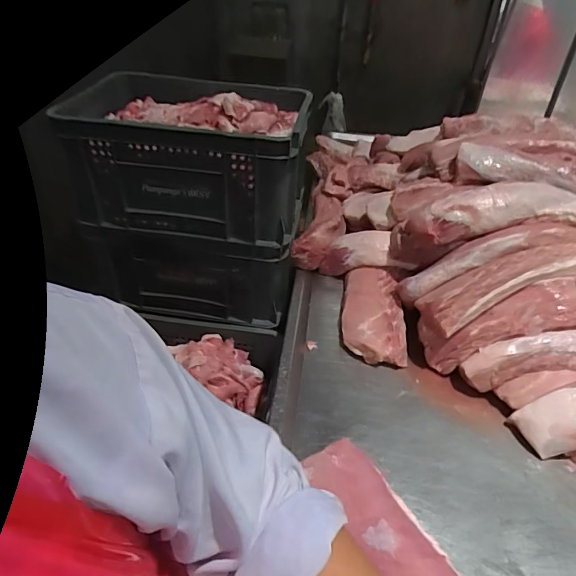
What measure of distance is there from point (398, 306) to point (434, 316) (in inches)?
5.30

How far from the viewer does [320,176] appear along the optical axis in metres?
1.481

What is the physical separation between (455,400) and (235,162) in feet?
2.131

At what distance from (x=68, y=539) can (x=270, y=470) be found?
0.198 m

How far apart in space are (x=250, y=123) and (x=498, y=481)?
81.5 centimetres

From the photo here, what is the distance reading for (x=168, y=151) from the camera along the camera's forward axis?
86.6 cm

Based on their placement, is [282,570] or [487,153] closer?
[282,570]

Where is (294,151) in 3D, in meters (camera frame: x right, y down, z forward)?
(0.012, -0.261, 0.851)

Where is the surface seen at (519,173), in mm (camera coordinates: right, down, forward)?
(530, -261, 1015)

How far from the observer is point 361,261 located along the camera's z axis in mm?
1125

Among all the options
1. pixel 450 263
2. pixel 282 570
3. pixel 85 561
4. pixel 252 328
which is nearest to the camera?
pixel 85 561

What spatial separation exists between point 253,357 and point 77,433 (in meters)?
0.920

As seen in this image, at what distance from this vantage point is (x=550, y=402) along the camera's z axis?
2.687ft

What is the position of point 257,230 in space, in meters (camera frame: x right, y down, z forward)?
(-0.065, -0.125, 0.955)

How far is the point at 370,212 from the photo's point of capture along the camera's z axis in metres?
1.160

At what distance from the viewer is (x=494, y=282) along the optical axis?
879 millimetres

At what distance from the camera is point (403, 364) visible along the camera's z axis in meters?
0.947

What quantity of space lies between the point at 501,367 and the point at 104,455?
808 mm

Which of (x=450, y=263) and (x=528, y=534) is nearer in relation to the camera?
(x=528, y=534)

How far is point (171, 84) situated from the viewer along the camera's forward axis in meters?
1.061

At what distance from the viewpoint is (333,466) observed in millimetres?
714

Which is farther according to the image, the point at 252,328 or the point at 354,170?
the point at 354,170

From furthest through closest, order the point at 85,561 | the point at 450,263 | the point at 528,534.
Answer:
the point at 450,263 > the point at 528,534 > the point at 85,561
